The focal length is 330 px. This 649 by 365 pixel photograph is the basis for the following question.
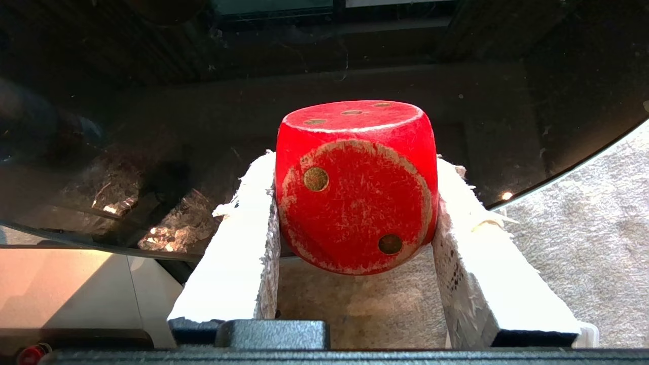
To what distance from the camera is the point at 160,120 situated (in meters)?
0.22

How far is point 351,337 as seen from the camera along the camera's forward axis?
1.982ft

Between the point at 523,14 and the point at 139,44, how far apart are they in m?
0.27

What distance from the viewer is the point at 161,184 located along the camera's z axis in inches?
8.48

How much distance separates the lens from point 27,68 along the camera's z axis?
0.23 meters

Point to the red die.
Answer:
(355, 188)

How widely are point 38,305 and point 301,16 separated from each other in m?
0.44

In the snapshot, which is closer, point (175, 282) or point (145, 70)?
point (145, 70)

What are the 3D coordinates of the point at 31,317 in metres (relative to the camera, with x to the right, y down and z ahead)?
(-0.341, 0.155, 0.377)

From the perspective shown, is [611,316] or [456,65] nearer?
[456,65]

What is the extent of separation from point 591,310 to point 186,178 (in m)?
0.75

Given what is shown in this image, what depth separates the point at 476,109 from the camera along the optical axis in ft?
0.72

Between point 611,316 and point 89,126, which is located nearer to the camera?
point 89,126

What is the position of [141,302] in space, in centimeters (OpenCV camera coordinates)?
(-21.2, 13.7, 37.5)

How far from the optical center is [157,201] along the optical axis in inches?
8.44

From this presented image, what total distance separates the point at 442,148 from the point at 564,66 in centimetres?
10.7

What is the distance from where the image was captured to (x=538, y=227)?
0.63 m

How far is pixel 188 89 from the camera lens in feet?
0.73
